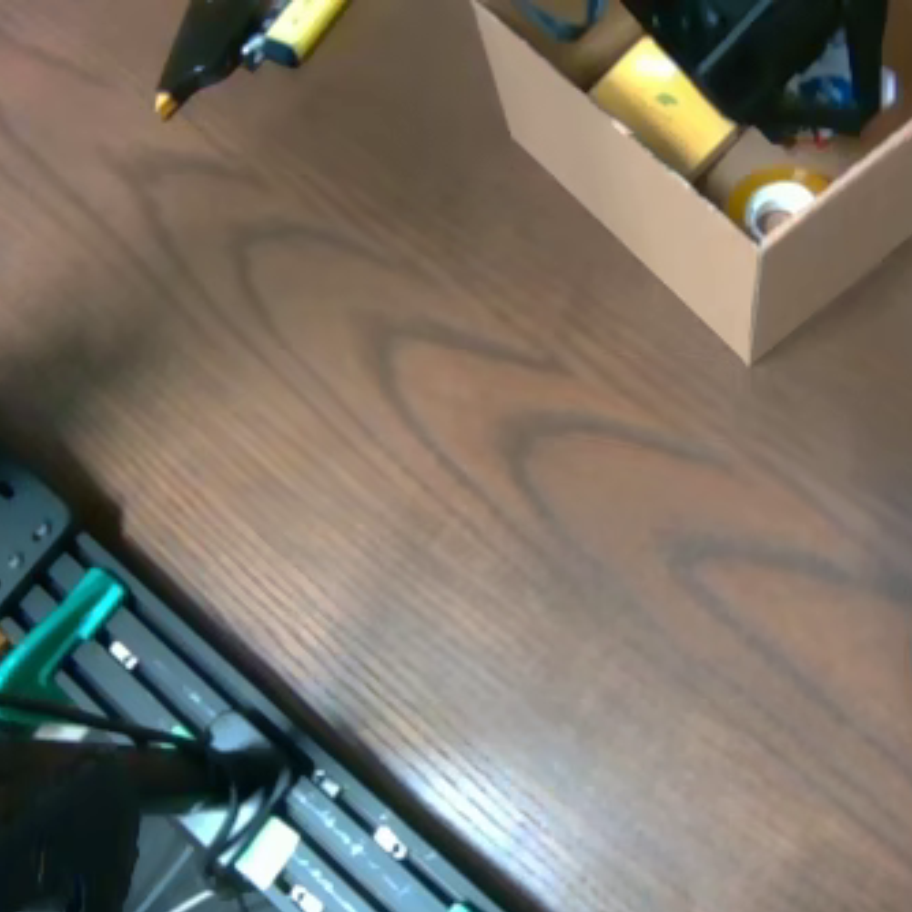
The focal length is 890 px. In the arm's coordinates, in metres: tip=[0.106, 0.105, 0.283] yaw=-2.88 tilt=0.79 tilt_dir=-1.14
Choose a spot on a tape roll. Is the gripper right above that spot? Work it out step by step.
Tape roll: pixel (776, 192)
Spot straight below the gripper: (668, 812)
Error right in the picture ≈ 0.067 m
Error up in the picture ≈ 0.284 m
Picture right, in the arm's axes = (cos(yaw), sin(yaw)) = (cos(-2.88), sin(-2.88)) = (-0.966, -0.259)
Picture up, in the arm's axes = (-sin(yaw), cos(yaw)) = (0.259, -0.966)
Move = error right × picture right + error up × picture up = 0.067 × (-0.966, -0.259) + 0.284 × (0.259, -0.966) = (0.009, -0.292) m
Goal = tip + move = (0.106, 0.105) + (0.009, -0.292) = (0.115, -0.187) m
Length of the move = √(0.009² + (-0.292)²) = 0.292 m
Lined up (within 0.02 m)? 0.292 ≥ 0.02, so no
